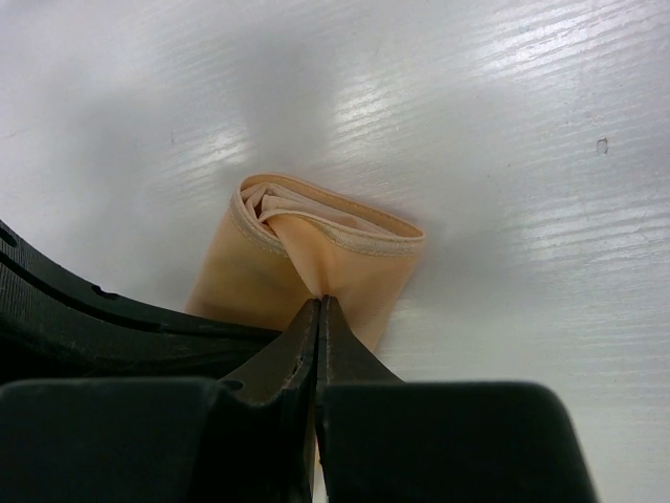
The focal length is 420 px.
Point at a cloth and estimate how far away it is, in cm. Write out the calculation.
Position in the image: (294, 241)
Edge pixels: (214, 234), (393, 303)
Size in the image = sqrt((393 - 214)**2 + (303 - 234)**2) = 192 px
Physical size ~ 7.3 cm
Depth = focal length * physical size / size in the image = 420 * 7.3 / 192 = 16.0 cm
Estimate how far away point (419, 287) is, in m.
0.169
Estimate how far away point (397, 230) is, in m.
0.159
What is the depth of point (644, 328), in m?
0.148
